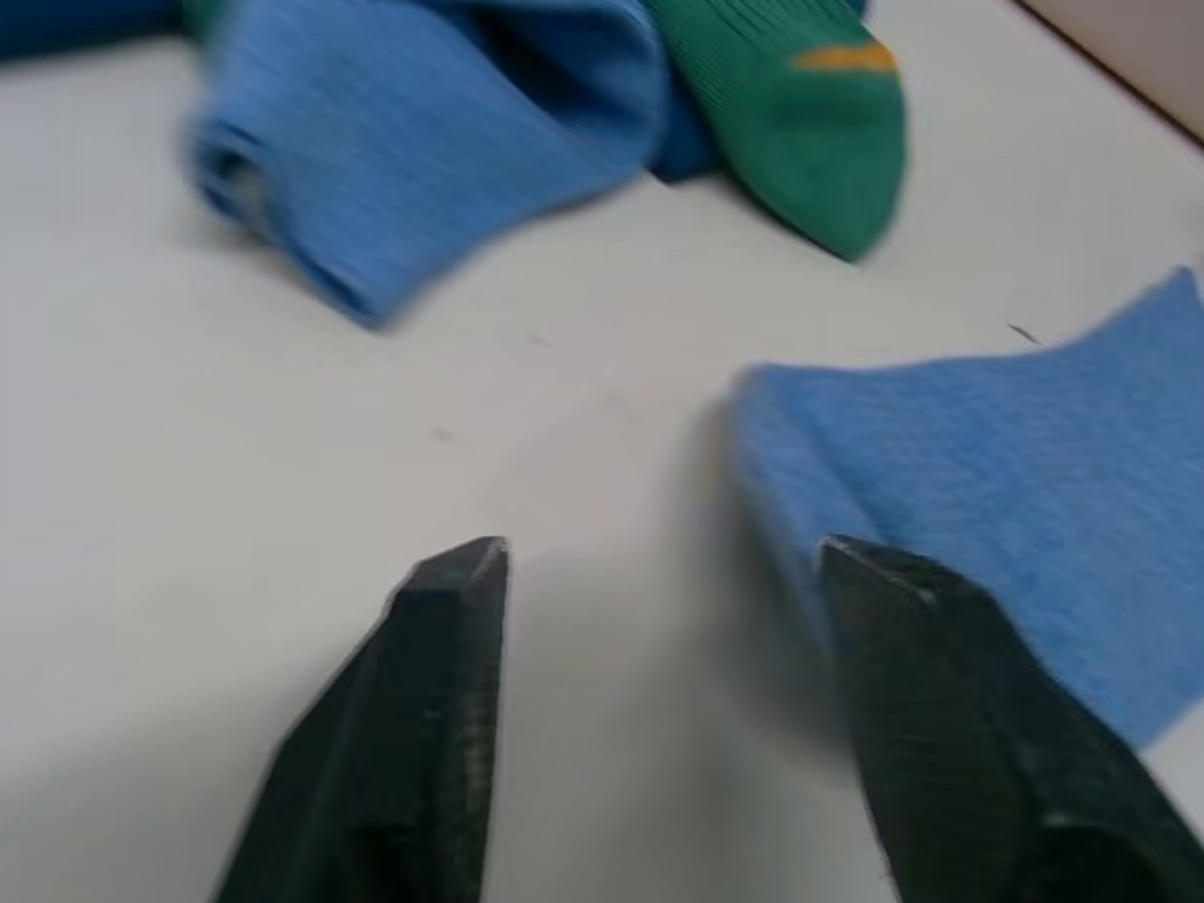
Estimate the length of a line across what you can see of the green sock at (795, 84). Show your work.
Real span ≈ 4.4 cm
Endpoints: (715, 131), (873, 40)
Apparent span = √((873 − 715)² + (131 − 40)²) = 182 px
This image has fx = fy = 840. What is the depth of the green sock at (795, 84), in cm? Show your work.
Distance = focal length × real span / apparent span = 840 × 4.4 / 182 = 20.3 cm
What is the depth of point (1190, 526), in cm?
16.3
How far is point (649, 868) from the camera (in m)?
0.098
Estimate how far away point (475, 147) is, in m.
0.161
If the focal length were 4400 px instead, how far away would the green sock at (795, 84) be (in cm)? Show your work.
Distance = focal length × real span / apparent span = 4400 × 4.4 / 182 = 106.4 cm
